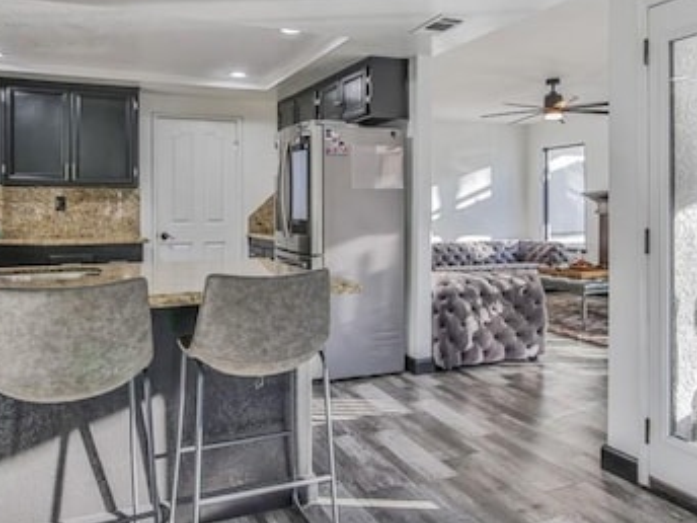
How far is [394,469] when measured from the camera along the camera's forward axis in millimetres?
2903

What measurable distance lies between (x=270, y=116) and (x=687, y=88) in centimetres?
454

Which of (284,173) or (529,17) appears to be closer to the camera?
(529,17)

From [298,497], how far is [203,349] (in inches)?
37.6

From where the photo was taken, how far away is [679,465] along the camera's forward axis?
2577 millimetres

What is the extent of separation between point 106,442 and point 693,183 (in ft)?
8.03

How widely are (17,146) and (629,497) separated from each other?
4957mm

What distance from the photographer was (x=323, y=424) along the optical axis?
3425mm

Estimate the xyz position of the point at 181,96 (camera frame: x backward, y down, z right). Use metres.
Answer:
(-5.96, -1.62, -1.63)

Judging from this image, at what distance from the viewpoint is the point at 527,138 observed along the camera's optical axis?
9.36 m

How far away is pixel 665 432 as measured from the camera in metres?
2.63

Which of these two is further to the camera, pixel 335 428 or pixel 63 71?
pixel 63 71

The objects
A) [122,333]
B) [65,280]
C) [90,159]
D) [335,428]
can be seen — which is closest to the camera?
[122,333]

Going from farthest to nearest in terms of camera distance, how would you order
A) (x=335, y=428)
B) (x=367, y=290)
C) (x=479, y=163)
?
(x=479, y=163), (x=367, y=290), (x=335, y=428)

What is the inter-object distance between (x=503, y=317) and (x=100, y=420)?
3177 millimetres

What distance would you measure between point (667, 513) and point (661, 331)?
699mm

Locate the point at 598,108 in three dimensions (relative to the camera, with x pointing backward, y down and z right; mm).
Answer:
(-6452, -1616, 2623)

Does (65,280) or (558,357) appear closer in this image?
(65,280)

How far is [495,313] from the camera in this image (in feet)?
15.3

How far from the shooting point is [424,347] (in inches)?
177

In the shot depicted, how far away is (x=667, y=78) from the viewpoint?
8.26 feet

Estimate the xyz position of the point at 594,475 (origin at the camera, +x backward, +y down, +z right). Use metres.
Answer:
(-2.86, 0.94, 1.09)

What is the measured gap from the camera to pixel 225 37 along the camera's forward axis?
161 inches
